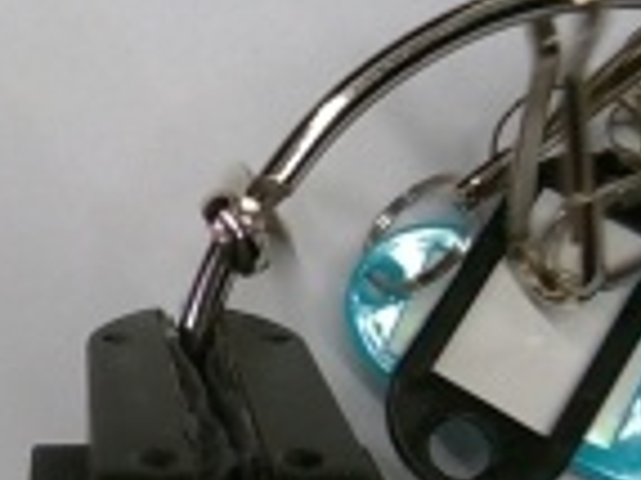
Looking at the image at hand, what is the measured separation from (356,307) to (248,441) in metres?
0.05

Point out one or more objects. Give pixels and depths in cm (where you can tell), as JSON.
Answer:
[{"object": "large metal key ring", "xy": [414, 78]}, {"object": "white label", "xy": [522, 356], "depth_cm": 12.1}]

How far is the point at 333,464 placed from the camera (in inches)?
3.15

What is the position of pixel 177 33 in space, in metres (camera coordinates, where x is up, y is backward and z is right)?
(0.031, -0.149, -0.022)

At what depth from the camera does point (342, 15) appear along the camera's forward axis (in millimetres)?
146

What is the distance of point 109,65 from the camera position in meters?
0.15

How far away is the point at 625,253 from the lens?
0.12 meters

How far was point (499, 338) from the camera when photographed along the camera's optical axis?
0.12 meters

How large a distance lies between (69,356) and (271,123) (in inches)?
1.77

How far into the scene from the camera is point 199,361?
11.4 centimetres

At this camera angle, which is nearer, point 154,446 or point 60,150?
point 154,446

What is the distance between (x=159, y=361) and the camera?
0.10 m

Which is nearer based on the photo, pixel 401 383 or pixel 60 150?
pixel 401 383

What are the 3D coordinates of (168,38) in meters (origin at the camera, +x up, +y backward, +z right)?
(0.030, -0.149, -0.023)

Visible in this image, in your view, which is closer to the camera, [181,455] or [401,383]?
[181,455]

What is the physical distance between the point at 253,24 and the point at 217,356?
5.9 cm

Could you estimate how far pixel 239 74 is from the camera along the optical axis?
146 millimetres

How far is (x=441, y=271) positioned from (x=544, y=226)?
0.047 ft
